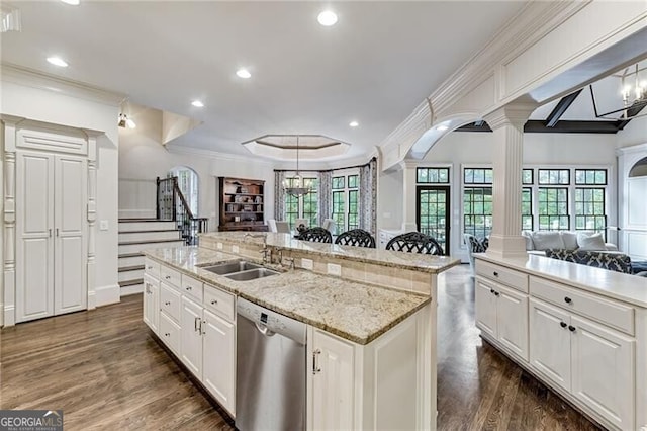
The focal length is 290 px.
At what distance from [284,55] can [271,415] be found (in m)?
3.10

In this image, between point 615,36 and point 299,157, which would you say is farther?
point 299,157

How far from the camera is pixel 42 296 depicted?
356 cm

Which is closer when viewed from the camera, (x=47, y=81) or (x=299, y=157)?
(x=47, y=81)

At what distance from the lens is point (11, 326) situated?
11.0 ft

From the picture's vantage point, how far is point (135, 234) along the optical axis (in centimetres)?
530

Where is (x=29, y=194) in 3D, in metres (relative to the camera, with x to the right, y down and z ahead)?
(-3.48, -0.25, 3.44)

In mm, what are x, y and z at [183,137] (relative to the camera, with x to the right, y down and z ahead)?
(-3215, -1799, 6668)

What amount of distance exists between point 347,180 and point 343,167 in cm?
45

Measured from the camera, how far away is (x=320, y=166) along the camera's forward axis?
32.6ft

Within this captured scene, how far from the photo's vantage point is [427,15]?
7.79 ft

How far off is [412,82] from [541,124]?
6.16m

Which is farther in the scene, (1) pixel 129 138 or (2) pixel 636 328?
(1) pixel 129 138

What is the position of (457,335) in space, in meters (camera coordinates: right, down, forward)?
(1.53, 1.37, 3.32)

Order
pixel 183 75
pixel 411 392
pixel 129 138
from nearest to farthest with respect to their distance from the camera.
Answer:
pixel 411 392
pixel 183 75
pixel 129 138

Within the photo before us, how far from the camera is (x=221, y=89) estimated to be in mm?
3893

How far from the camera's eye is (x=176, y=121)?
21.9ft

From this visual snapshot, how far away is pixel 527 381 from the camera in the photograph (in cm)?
240

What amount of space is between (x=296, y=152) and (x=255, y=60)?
20.9 ft

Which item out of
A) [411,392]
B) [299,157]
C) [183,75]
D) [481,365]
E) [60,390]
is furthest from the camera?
[299,157]

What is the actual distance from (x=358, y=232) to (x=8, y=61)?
4.38m

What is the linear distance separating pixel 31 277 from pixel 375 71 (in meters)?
4.75

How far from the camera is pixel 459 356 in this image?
2.84m
